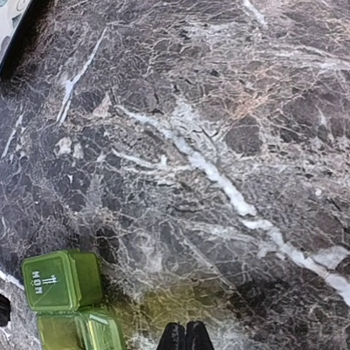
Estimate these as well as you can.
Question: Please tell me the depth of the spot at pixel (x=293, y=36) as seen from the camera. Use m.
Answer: 0.118 meters

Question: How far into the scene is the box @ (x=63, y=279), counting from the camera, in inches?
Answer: 4.9 inches

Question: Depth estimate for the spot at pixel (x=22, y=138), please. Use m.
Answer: 0.202 meters

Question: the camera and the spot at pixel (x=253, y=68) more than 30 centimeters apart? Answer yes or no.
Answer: no

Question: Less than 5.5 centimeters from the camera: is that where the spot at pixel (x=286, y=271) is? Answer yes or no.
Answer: no

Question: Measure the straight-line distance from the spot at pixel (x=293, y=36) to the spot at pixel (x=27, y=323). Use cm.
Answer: 22.9 centimeters

